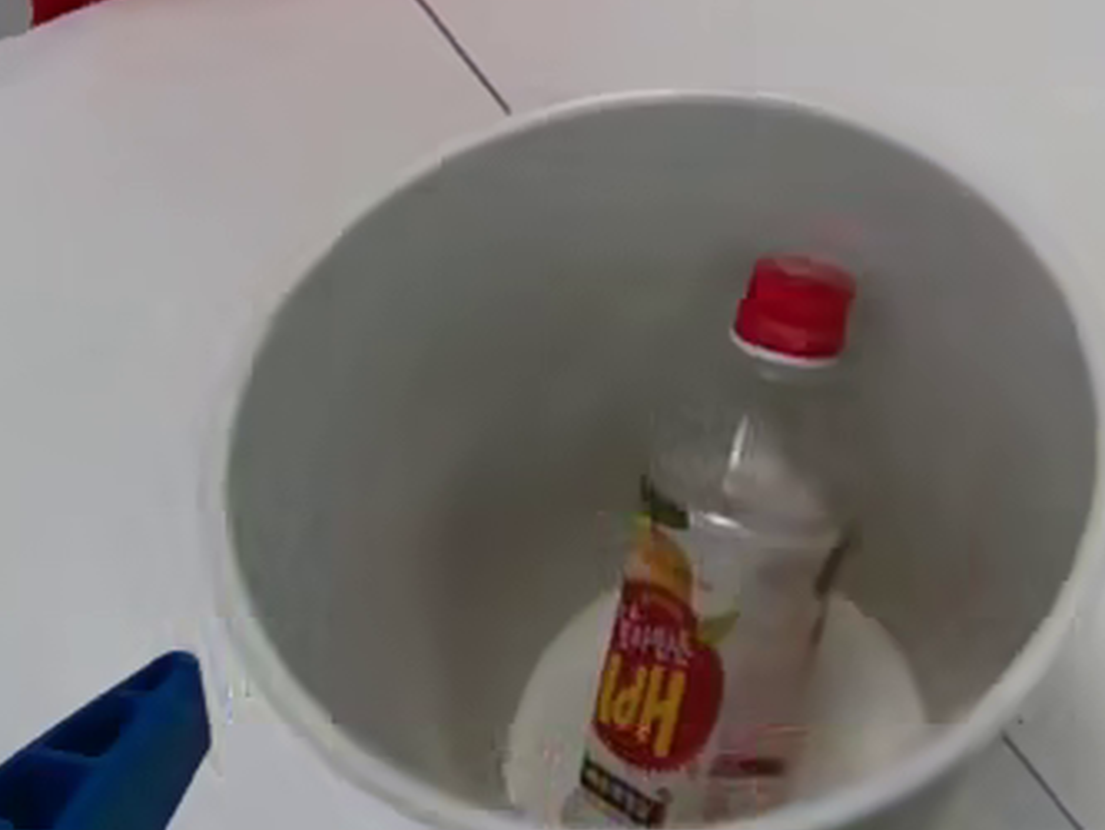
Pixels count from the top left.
Question: Considering only the image's vertical axis, to reach the red cap seen at (784,303), which way does the bottle seen at (738,539) need to move?
A) up
B) down
Answer: A

Question: Is the red cap seen at (784,303) narrow enough for a parallel gripper with a 5 centimeters stroke?
A) No
B) Yes
Answer: B

